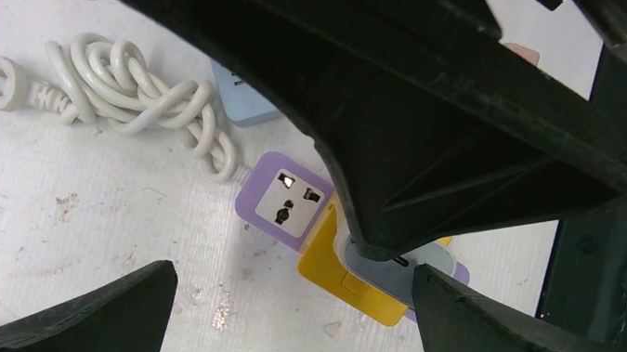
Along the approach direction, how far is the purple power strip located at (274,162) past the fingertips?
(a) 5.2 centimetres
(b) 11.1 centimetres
b
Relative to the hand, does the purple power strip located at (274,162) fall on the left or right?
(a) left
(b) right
a
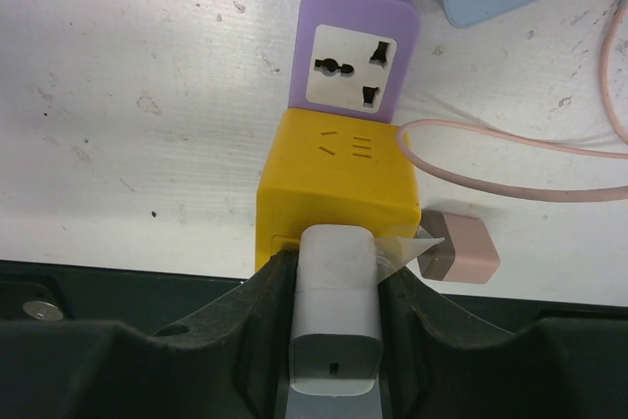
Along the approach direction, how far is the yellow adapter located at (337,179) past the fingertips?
1.2 centimetres
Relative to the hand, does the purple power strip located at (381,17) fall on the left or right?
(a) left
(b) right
b
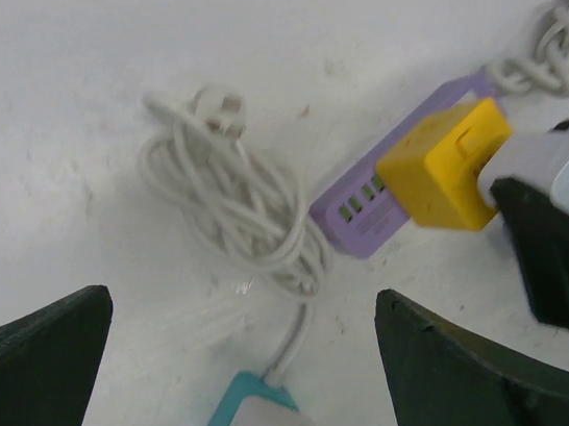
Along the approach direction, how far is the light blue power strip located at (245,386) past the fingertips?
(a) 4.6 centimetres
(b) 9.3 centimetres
a
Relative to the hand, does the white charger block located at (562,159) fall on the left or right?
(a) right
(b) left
a
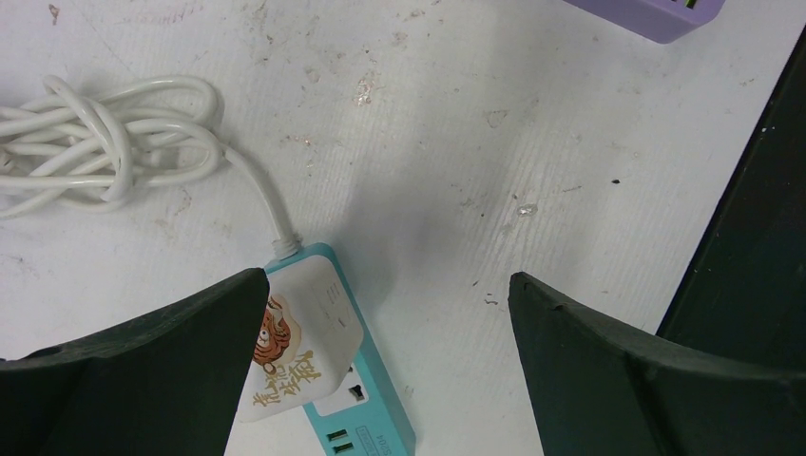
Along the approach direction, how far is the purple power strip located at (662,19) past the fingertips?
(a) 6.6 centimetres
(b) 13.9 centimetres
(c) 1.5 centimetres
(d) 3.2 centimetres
b
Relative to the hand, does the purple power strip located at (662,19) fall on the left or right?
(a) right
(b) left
a
